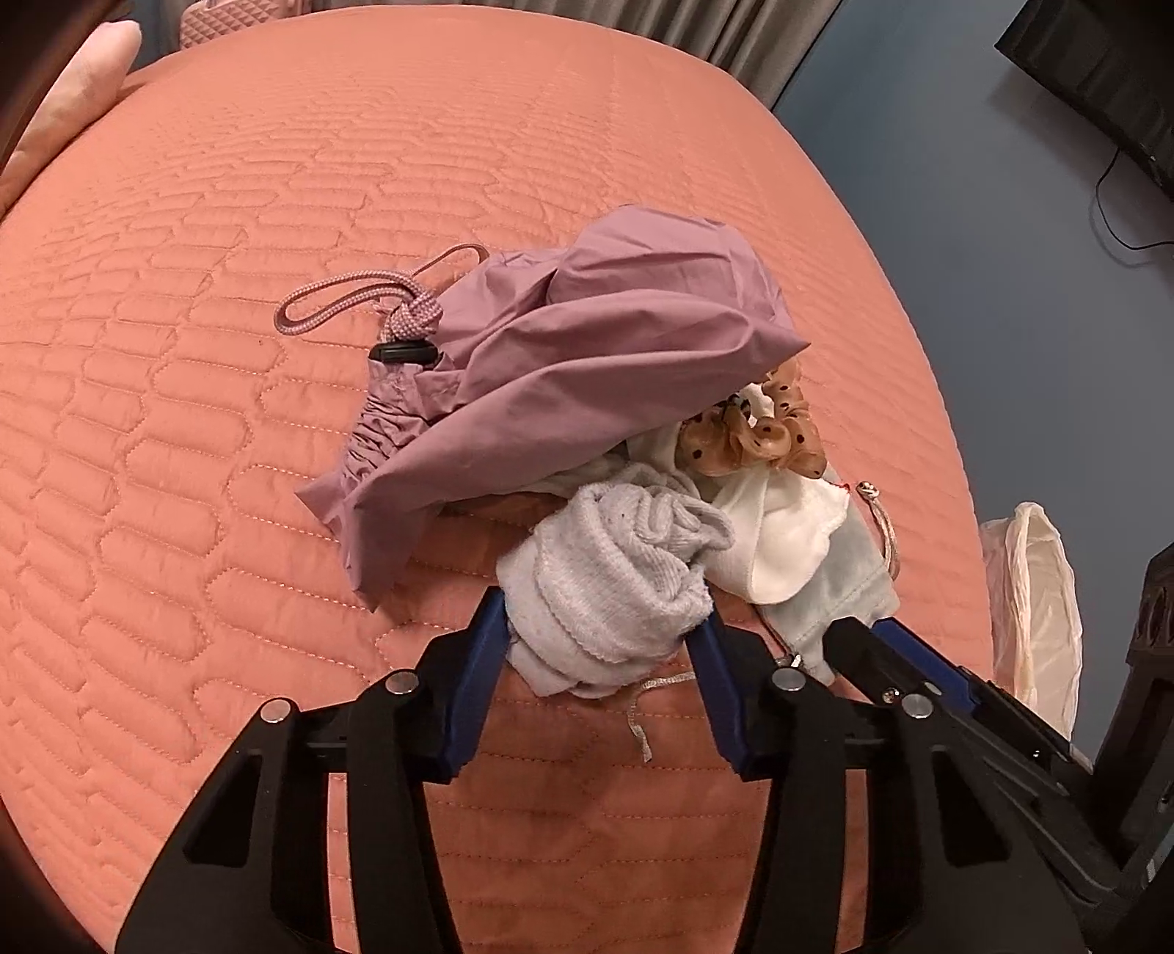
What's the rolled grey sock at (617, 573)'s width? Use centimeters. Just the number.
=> 4.4
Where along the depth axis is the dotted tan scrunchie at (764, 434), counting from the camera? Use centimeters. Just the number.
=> 11.8
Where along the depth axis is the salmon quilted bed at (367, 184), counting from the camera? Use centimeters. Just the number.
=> 18.6
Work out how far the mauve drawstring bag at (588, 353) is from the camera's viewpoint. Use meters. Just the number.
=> 0.089
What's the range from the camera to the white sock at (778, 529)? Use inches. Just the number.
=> 5.3
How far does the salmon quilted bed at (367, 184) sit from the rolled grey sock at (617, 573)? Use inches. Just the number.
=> 9.5
